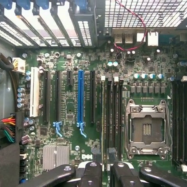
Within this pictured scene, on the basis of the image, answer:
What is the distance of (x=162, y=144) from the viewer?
261mm

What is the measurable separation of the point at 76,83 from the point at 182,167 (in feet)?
0.755

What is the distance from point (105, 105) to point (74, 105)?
0.056 meters

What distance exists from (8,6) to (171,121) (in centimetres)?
29.2

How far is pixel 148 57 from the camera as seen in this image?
27.2 cm

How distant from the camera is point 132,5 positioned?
0.613 feet

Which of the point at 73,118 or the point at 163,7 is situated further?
the point at 73,118

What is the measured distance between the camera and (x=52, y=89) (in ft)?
0.928

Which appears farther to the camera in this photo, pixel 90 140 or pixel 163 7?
pixel 90 140

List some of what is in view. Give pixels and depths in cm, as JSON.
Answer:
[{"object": "motherboard", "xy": [69, 134], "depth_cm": 27.7}]

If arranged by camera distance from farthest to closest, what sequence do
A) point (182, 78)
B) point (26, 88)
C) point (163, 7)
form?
point (26, 88)
point (182, 78)
point (163, 7)

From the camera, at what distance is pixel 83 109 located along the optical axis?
0.900 feet

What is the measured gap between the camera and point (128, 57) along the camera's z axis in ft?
0.890

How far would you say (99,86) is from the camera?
27.8 cm

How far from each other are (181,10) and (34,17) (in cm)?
18.3

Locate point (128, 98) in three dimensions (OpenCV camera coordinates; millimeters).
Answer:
(63, 9, 274)

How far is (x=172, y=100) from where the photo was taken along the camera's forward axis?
270mm

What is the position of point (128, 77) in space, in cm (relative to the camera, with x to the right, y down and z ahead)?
(6.3, -2.9, 27.6)
